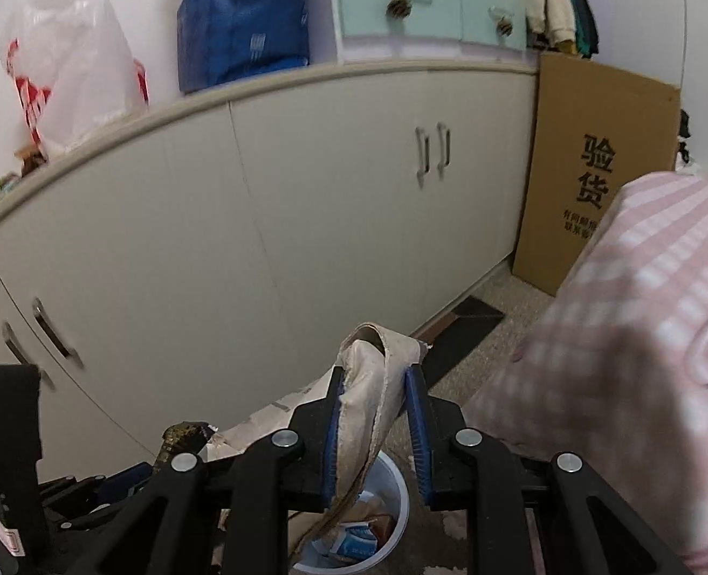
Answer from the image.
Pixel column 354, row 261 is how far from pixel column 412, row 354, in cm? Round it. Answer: 52 centimeters
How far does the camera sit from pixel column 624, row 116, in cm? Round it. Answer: 58 centimeters
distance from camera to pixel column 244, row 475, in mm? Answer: 63 millimeters
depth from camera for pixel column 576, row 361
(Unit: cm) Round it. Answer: 13 centimeters
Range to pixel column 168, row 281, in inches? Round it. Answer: 16 inches
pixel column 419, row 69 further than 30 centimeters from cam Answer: Yes
